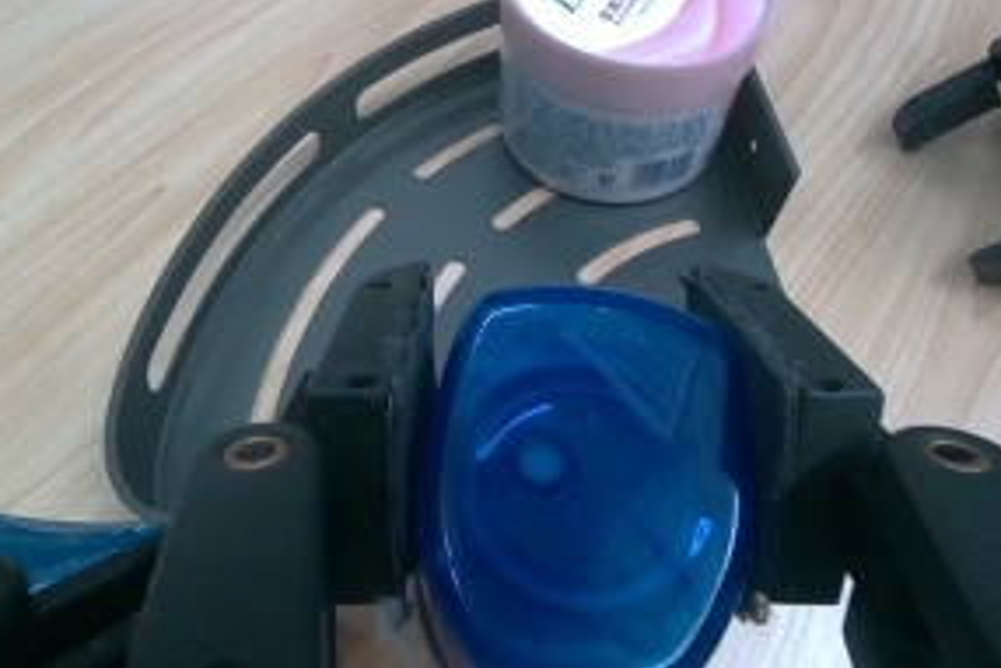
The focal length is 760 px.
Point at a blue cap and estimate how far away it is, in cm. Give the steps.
Position in the image: (589, 477)
Opposite edges: (421, 501), (754, 501)
Size in the image = 754 - 421 = 333 px
True size ≈ 3.7 cm
Depth = focal length * true size / size in the image = 760 * 3.7 / 333 = 8.4 cm
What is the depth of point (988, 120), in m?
0.339
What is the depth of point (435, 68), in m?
0.337
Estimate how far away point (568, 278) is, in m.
0.283
